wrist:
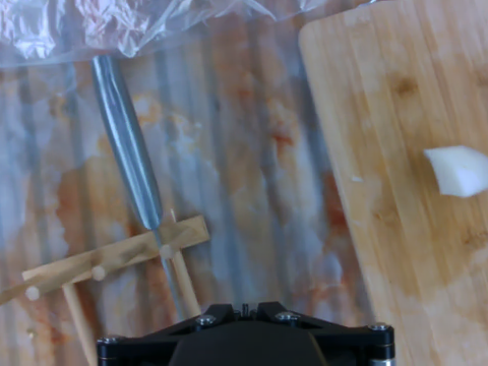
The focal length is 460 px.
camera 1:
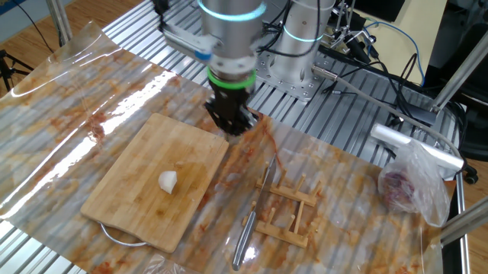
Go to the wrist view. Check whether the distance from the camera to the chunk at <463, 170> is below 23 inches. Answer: Yes.
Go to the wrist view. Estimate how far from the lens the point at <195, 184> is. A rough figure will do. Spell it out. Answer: Fifteen inches.
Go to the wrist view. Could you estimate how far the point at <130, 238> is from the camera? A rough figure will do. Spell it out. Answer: Fifteen inches.
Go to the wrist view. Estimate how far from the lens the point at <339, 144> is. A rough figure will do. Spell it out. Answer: Fourteen inches.
